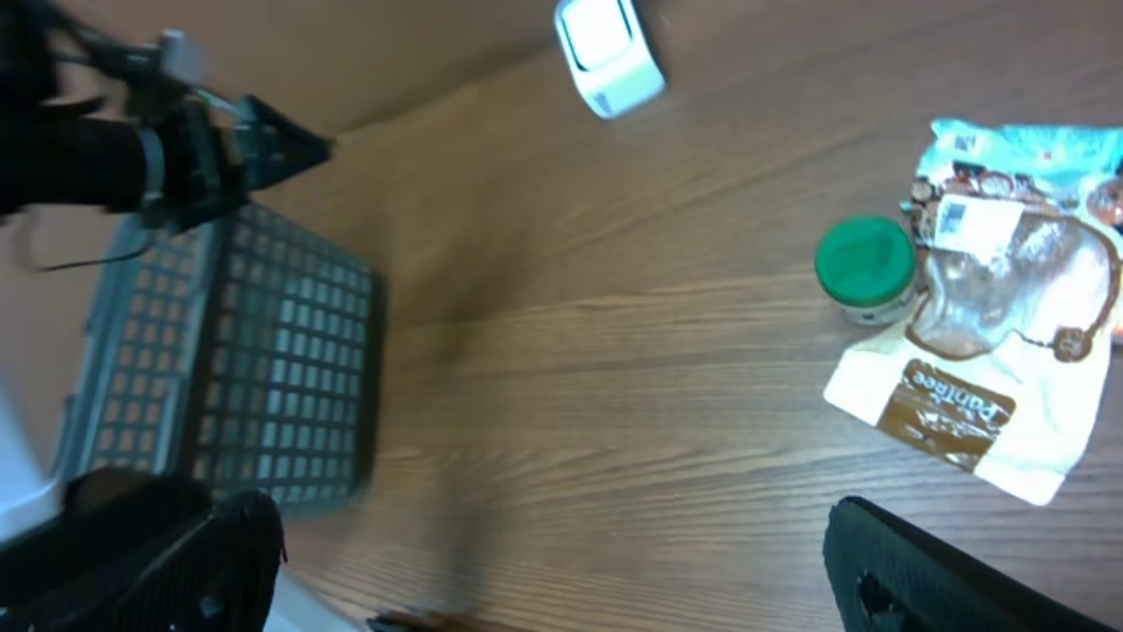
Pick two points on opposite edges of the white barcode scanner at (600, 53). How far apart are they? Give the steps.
Physical size ≈ 9.5 cm
Endpoints: (568, 66), (648, 35)
Apparent size = √((648 − 568)² + (66 − 35)²) = 86 px
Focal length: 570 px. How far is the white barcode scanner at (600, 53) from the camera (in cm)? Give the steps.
Distance from the camera = focal length × physical size / apparent size = 570 × 9.5 / 86 = 63.0 cm
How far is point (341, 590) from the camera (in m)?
0.750
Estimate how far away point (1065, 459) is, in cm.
37.7
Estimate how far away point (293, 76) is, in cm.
89.7
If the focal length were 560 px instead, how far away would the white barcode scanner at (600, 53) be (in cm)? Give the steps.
Distance from the camera = focal length × physical size / apparent size = 560 × 9.5 / 86 = 61.9 cm
